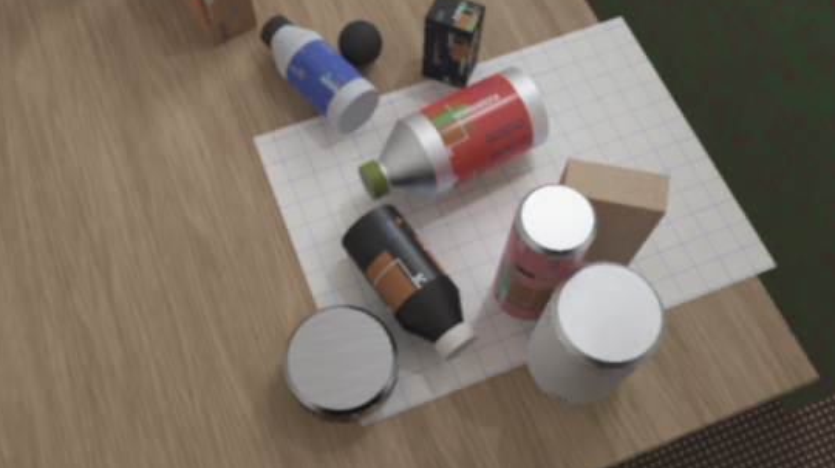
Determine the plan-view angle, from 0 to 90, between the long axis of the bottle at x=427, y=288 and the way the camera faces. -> about 39°
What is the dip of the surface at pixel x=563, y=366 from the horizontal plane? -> about 90°
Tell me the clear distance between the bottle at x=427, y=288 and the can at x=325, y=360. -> about 1.0 centimeters
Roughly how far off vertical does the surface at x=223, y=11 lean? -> about 0°
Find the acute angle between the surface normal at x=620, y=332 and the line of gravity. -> about 0°
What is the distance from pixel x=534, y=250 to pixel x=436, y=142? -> about 14.4 centimeters
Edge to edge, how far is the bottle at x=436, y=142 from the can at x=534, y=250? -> about 6.9 centimeters
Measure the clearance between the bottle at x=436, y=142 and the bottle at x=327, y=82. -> about 3.7 centimeters
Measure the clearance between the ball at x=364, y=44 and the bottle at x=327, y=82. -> about 0.6 centimeters
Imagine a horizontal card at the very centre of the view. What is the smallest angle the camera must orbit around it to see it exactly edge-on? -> about 65°
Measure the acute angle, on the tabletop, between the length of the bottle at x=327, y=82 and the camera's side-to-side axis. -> about 48°
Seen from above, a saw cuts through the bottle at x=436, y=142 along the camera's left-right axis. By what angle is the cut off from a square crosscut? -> about 57°
